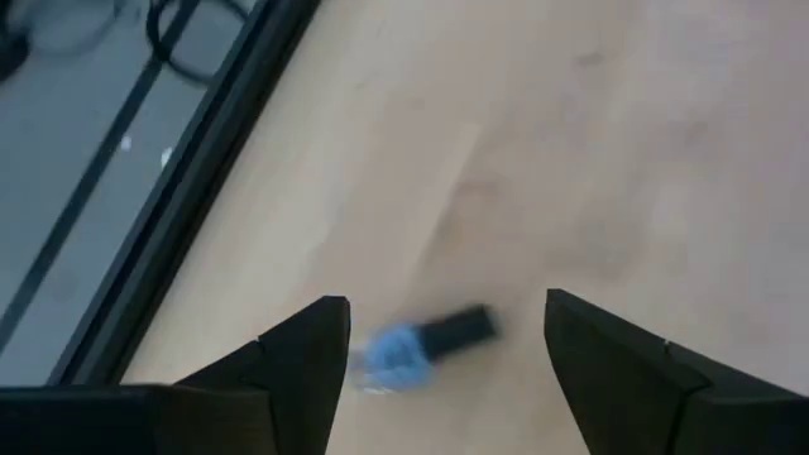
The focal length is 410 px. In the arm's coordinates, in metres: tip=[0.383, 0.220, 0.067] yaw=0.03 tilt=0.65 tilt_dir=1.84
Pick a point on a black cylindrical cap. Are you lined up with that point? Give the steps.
Black cylindrical cap: at (450, 334)
Going straight down, the gripper lands at: (459, 318)
Error right in the image: about -0.004 m
Error up in the image: about -0.006 m
Image right, in the arm's axes = (cos(yaw), sin(yaw)) = (cos(0.03), sin(0.03)) = (1.000, 0.030)
Image up, in the arm's axes = (-sin(yaw), cos(yaw)) = (-0.030, 1.000)
Move = error right * image right + error up * image up = -0.004 * (1.000, 0.030) + (-0.006) * (-0.030, 1.000) = (-0.004, -0.006) m
New position = tip + move = (0.383, 0.220) + (-0.004, -0.006) = (0.379, 0.214) m
Length of the move = sqrt((-0.004)^2 + (-0.006)^2) = 0.007 m
Lined up (within 0.02 m)? 0.007 < 0.02, so yes
